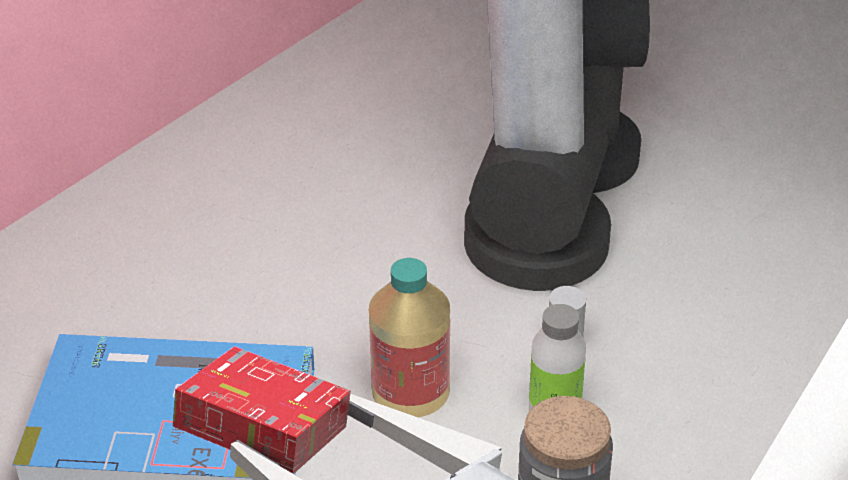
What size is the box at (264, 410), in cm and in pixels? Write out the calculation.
Real span ≈ 9.7 cm
Endpoints: (187, 381), (334, 436)
Span in pixels = √((334 − 187)² + (436 − 381)²) = 157 px
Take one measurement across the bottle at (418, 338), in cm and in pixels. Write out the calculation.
Real span ≈ 6.6 cm
Endpoints: (370, 338), (449, 338)
Span in pixels = 449 − 370 = 79 px
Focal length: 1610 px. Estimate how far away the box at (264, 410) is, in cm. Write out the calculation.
Distance = focal length × real span ÷ span in pixels = 1610 × 9.7 ÷ 157 = 99.5 cm
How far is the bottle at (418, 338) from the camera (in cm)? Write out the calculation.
Distance = focal length × real span ÷ span in pixels = 1610 × 6.6 ÷ 79 = 134.5 cm
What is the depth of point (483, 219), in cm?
147.9
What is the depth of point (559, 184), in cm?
142.8
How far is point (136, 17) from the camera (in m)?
1.606
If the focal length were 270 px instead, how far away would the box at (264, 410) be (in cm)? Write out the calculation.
Distance = focal length × real span ÷ span in pixels = 270 × 9.7 ÷ 157 = 16.7 cm
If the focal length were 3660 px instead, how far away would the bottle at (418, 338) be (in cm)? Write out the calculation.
Distance = focal length × real span ÷ span in pixels = 3660 × 6.6 ÷ 79 = 305.8 cm
